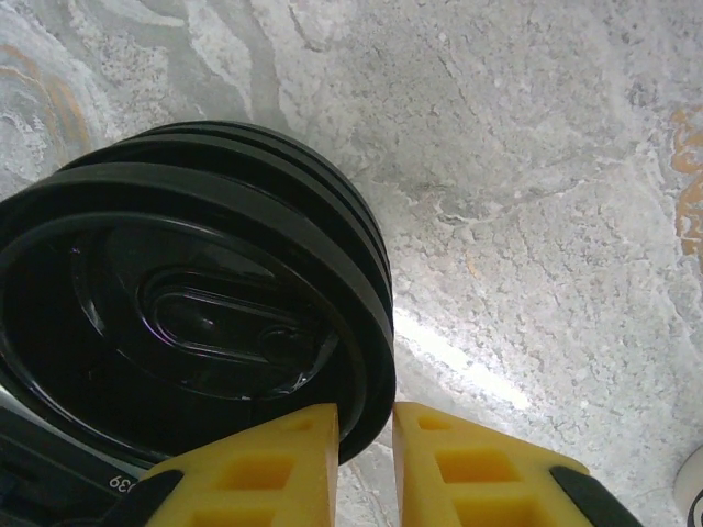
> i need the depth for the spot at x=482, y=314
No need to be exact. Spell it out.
one hundred forty-two millimetres
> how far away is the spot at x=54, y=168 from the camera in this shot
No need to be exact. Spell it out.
one hundred thirty-three millimetres
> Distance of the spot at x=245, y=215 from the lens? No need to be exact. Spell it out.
sixty-eight millimetres
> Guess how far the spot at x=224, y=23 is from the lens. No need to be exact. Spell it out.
one hundred fifteen millimetres
